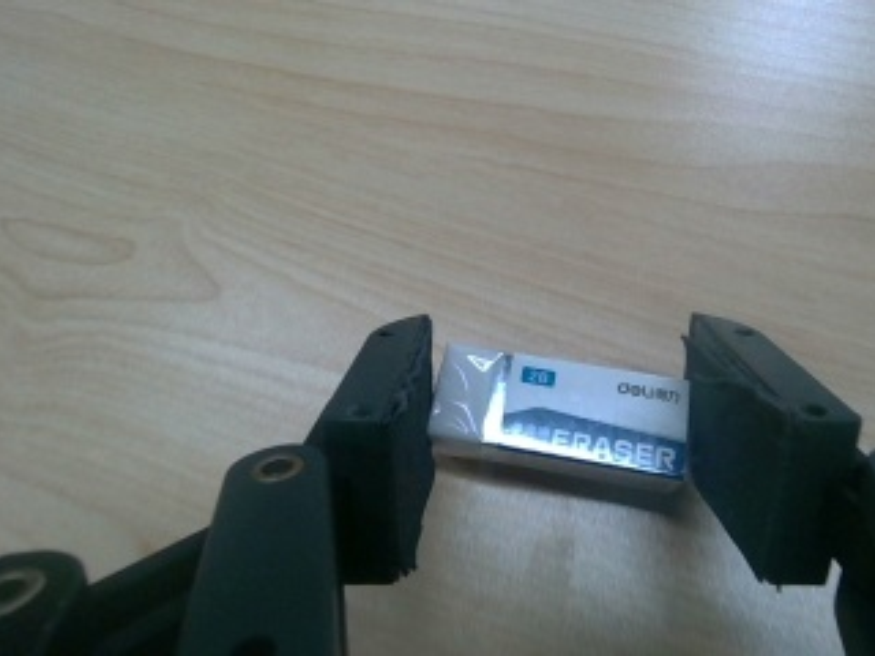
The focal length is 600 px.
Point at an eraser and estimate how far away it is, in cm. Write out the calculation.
Pixel: (540, 414)
Endpoints: (436, 397), (685, 437)
Size in pixels = sqrt((685 - 436)**2 + (437 - 397)**2) = 252 px
Real size ~ 3.6 cm
Depth = focal length * real size / size in pixels = 600 * 3.6 / 252 = 8.6 cm
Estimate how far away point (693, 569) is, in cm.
10.2
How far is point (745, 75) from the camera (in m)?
0.152
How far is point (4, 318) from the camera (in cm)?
12.9
